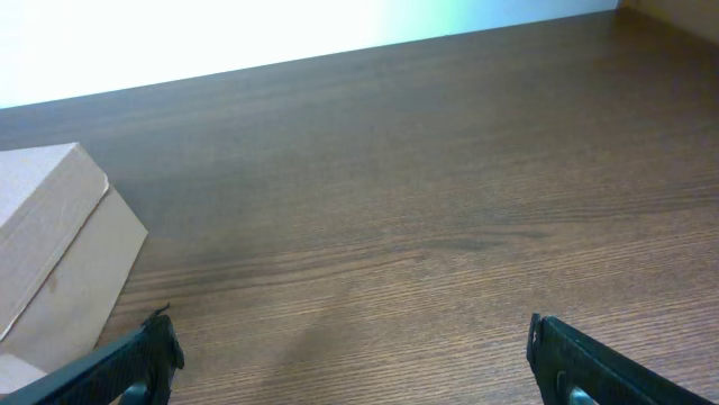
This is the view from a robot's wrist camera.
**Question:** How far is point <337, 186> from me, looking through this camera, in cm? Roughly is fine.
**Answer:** 35

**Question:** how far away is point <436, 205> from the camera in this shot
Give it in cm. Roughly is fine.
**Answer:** 32

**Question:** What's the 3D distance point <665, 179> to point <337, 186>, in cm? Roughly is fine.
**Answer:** 29

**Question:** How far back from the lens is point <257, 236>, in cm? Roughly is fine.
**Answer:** 31

